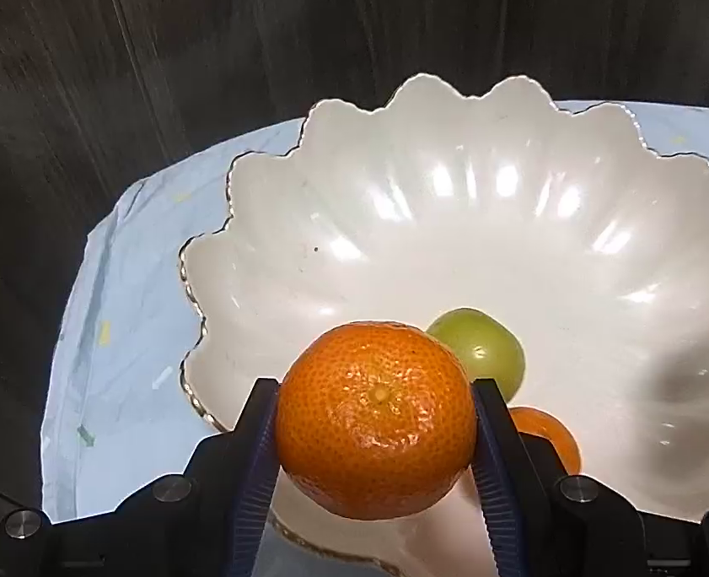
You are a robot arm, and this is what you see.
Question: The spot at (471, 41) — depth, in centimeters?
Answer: 55.9 cm.

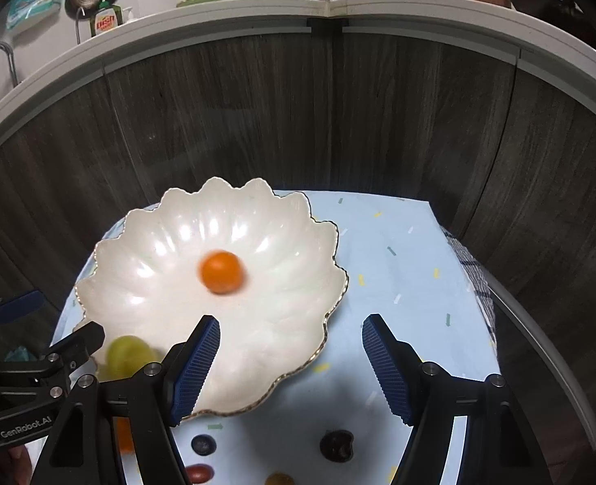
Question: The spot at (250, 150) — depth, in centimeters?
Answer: 49.6 cm.

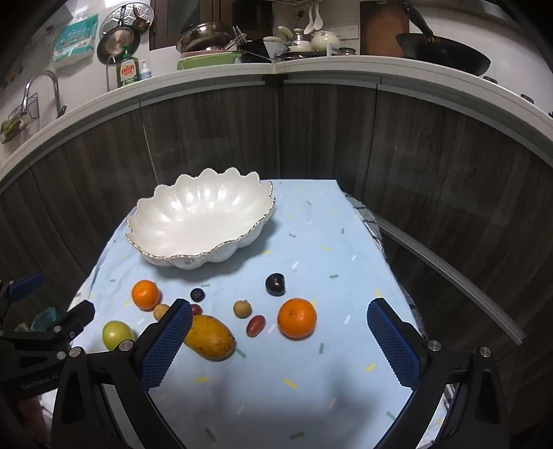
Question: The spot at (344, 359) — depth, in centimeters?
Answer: 20.7 cm.

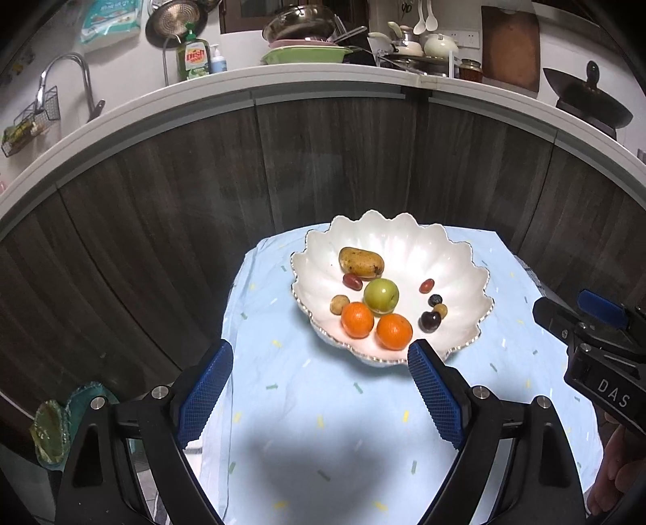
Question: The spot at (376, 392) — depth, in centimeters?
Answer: 26.2 cm.

